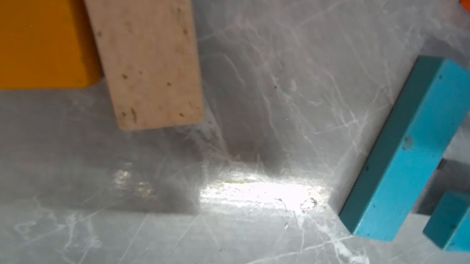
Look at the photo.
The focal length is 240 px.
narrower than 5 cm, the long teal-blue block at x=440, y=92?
yes
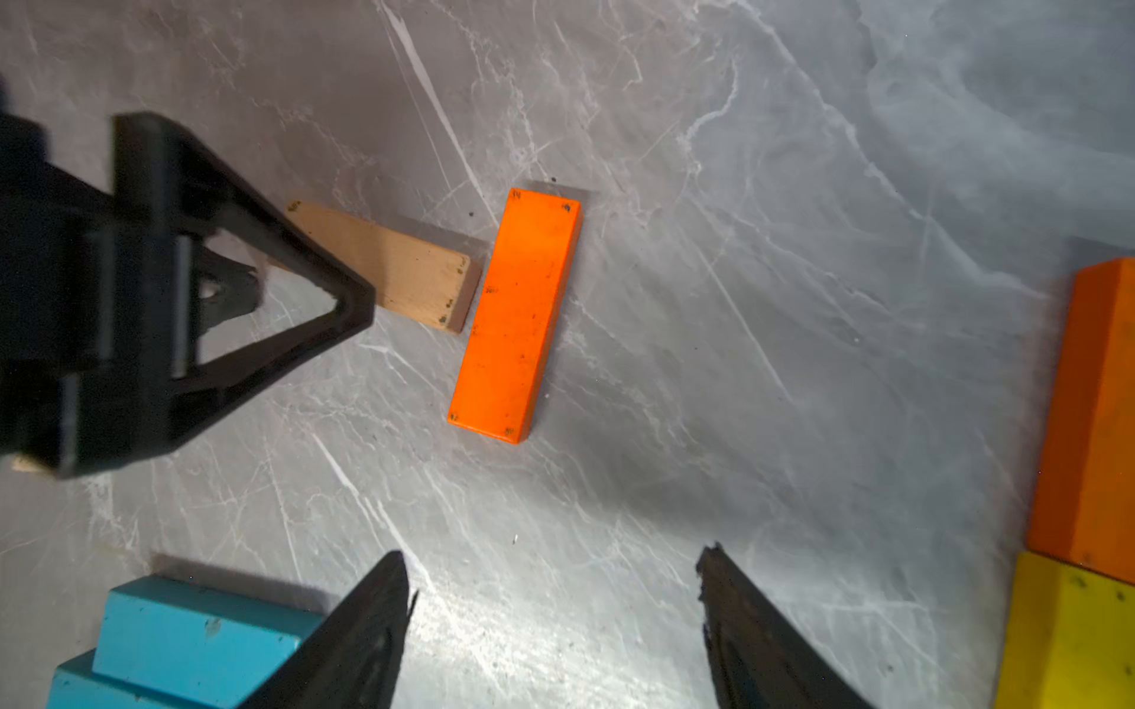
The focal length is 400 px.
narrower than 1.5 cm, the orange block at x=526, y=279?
no
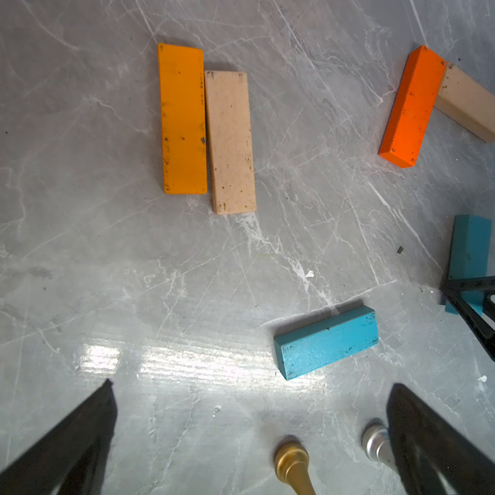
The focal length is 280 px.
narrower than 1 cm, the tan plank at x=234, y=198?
no
